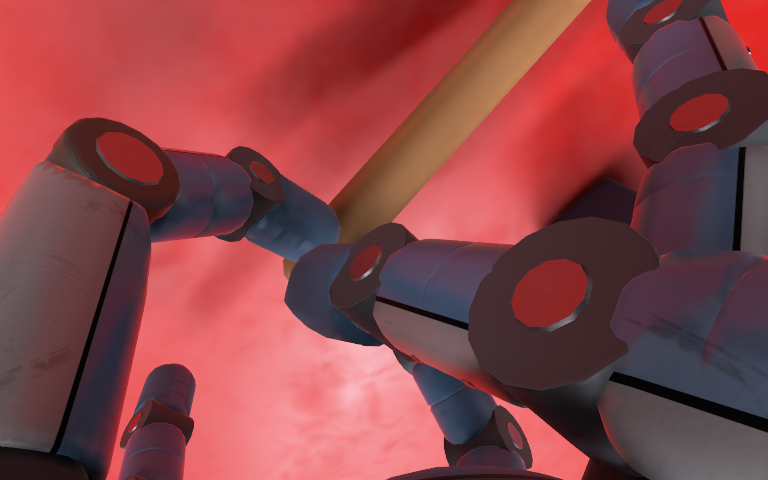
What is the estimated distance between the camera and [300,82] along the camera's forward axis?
0.656 feet

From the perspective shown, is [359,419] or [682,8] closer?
[682,8]

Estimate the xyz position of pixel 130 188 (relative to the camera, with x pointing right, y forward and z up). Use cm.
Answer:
(-4.6, 8.2, 0.9)

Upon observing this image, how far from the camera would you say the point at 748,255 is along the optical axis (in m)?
0.038

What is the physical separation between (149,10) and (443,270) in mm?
180

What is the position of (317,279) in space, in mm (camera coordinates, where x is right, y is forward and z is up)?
(-14, 93, -8)

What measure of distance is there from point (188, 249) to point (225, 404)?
0.347 feet

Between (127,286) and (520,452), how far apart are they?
12.9 centimetres

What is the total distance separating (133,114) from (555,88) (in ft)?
0.640

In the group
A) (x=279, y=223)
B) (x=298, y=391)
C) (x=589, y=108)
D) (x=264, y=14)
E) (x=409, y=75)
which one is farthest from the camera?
(x=298, y=391)

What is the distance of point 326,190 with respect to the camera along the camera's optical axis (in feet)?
0.735

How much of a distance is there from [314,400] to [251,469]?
7.0cm

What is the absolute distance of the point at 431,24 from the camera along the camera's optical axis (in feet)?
0.653

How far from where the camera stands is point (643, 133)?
0.083m

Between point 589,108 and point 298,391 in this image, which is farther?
point 298,391

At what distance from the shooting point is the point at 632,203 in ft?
0.722

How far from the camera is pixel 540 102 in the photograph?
224mm

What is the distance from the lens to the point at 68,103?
0.188m

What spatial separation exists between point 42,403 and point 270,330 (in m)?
0.208

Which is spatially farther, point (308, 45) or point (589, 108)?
point (589, 108)

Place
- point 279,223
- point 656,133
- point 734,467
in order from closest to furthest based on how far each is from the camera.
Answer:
point 734,467 → point 656,133 → point 279,223

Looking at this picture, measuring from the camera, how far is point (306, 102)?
204 millimetres

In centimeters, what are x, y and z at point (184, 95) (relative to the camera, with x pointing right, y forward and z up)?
(-8.6, 19.4, 6.2)
